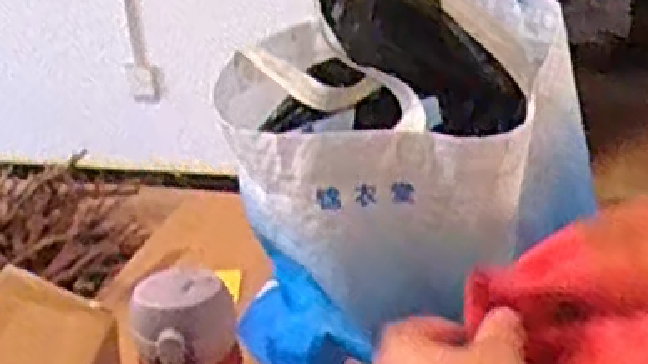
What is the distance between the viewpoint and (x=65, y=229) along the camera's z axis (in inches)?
97.57

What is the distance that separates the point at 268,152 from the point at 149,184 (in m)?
1.995

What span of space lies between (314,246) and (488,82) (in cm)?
16.7

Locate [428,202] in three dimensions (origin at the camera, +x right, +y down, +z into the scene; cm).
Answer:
(7.0, 1.4, 67.0)

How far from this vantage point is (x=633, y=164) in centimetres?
244.5

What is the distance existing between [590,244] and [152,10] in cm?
236.4

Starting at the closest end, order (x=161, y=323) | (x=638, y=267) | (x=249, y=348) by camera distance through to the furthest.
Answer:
(x=638, y=267)
(x=161, y=323)
(x=249, y=348)

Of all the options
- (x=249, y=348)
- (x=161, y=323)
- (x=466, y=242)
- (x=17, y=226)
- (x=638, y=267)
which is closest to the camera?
(x=638, y=267)

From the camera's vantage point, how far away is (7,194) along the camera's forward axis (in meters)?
2.433

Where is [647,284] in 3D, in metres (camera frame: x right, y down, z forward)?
(0.144, 0.046, 0.449)

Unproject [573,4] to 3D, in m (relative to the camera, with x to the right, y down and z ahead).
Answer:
(0.697, -0.497, 2.791)

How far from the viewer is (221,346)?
599mm

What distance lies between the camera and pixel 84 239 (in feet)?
8.278

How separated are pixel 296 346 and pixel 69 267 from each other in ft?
5.879

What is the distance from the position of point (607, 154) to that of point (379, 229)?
6.143 ft

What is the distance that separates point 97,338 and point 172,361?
0.077m

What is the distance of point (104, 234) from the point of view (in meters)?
2.546

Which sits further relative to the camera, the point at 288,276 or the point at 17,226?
the point at 17,226

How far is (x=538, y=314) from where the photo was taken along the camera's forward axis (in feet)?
1.607

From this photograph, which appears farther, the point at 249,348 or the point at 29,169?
the point at 29,169

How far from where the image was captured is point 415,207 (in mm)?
674

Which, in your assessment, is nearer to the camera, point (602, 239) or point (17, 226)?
point (602, 239)

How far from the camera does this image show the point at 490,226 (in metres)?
0.658
